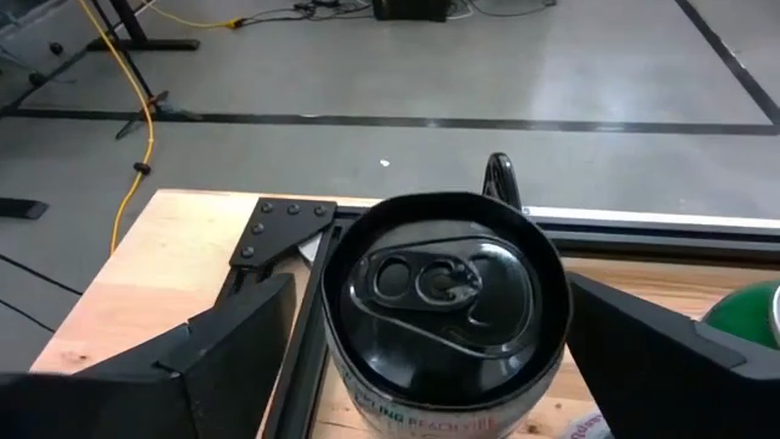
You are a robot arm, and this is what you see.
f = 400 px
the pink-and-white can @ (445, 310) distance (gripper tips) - 0.029 m
